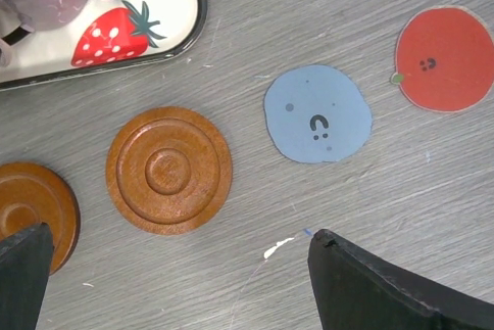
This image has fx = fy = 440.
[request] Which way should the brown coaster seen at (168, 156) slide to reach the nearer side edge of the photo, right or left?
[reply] left
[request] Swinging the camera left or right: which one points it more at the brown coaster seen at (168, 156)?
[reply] left
